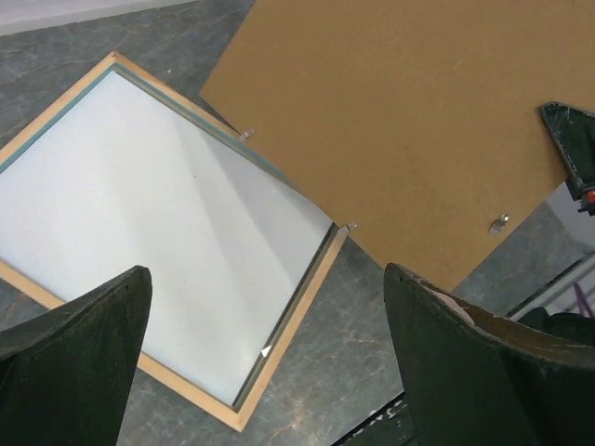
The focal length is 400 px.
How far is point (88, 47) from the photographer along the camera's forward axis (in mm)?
580

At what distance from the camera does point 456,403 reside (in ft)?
0.306

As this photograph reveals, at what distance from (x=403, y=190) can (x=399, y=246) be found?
0.057 meters

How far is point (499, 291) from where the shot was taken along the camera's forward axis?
2.198ft

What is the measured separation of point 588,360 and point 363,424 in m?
0.517

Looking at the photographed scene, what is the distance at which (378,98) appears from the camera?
426 mm

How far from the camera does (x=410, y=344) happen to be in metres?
0.123

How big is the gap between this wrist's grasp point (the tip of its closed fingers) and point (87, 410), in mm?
73

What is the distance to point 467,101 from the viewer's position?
0.384 m

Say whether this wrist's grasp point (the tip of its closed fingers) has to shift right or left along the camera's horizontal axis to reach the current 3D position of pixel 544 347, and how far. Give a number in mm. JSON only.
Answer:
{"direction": "right", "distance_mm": 58}

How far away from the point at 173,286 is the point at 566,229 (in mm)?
709

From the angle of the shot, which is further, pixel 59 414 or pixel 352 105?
pixel 352 105

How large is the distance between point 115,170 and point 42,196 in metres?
0.095

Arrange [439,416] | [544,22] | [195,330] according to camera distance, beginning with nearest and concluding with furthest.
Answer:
[439,416]
[544,22]
[195,330]

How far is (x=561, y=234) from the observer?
76.0 cm

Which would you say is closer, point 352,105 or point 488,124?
point 488,124

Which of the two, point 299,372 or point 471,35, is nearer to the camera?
point 471,35

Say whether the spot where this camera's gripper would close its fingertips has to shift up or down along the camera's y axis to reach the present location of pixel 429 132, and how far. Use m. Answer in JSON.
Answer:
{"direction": "up", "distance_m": 0.107}

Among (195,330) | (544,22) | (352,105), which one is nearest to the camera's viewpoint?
(544,22)

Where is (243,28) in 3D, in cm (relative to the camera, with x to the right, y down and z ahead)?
(-7.1, -25.1, 51.3)

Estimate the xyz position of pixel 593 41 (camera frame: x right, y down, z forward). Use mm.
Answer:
(242, -149, 343)

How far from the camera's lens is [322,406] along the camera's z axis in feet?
1.688

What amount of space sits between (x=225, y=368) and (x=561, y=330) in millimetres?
424

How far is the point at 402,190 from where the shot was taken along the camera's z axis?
416 mm

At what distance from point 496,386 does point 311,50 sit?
1.472ft

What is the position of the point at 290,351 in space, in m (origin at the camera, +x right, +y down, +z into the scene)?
(-0.010, 0.169, 0.525)

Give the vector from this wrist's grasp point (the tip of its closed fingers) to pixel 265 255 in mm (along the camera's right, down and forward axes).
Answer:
(-34, 26, 409)
